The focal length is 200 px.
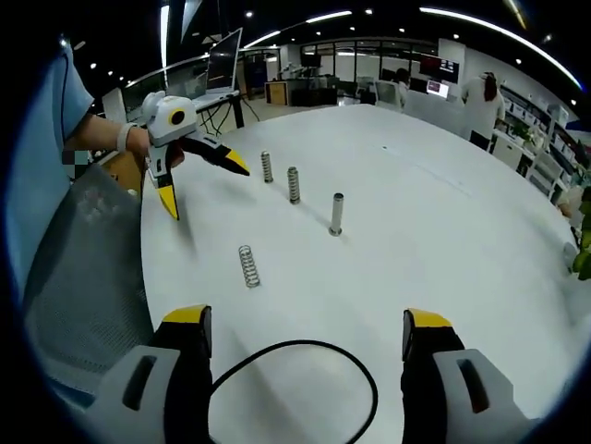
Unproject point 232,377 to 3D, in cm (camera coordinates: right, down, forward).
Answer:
(-6.5, 13.9, 13.1)

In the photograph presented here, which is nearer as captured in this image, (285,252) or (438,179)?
(285,252)

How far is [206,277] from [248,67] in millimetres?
6246

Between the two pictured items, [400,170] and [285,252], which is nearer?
[285,252]

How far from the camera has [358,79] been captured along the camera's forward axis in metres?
3.977

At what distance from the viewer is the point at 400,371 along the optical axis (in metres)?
0.127

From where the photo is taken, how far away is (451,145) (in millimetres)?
536

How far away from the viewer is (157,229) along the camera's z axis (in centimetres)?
27.4

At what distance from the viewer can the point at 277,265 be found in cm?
22.2

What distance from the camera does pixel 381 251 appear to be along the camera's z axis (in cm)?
23.0

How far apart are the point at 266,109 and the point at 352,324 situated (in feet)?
16.356

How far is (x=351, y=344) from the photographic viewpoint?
0.154 m

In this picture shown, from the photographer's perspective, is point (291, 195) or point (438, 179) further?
point (438, 179)

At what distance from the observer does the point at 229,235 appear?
0.850ft

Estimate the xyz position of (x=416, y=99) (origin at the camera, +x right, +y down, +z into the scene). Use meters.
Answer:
(0.665, -0.746, 0.830)

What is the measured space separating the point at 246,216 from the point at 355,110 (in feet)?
2.715

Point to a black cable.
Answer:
(287, 343)

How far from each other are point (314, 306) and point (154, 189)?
1.523 feet
